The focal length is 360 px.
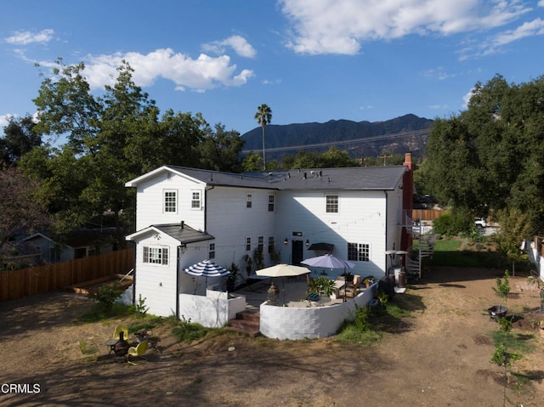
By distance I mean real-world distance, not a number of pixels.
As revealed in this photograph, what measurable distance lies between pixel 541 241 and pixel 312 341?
20820mm

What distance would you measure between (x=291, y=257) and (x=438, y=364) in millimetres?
13448

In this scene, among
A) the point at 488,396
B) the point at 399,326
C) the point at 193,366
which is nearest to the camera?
the point at 488,396

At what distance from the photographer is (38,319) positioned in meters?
18.2

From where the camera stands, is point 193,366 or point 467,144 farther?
point 467,144

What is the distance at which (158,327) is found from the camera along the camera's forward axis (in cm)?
1659

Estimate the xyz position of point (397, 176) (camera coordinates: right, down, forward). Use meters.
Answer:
(8.28, -1.80, 24.00)

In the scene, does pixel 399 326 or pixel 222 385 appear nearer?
pixel 222 385

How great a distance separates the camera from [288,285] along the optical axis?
22.3 metres

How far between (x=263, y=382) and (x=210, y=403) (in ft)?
6.14

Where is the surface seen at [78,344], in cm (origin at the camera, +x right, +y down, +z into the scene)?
(-796, 581, 1496)

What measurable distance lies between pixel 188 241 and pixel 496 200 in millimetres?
25288

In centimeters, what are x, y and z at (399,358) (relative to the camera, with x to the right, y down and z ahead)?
(456, 555, 1304)

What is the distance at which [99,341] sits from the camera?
1519 centimetres

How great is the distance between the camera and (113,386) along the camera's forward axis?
11.4 meters

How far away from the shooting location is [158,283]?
18.1m

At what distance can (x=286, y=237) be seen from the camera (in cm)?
2522

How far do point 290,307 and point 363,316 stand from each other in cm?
311

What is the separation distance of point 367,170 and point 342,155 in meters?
49.6

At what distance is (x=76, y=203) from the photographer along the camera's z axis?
27.5 meters

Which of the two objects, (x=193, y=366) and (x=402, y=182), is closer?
(x=193, y=366)

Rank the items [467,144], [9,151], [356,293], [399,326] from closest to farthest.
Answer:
[399,326]
[356,293]
[467,144]
[9,151]

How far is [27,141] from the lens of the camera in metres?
47.7
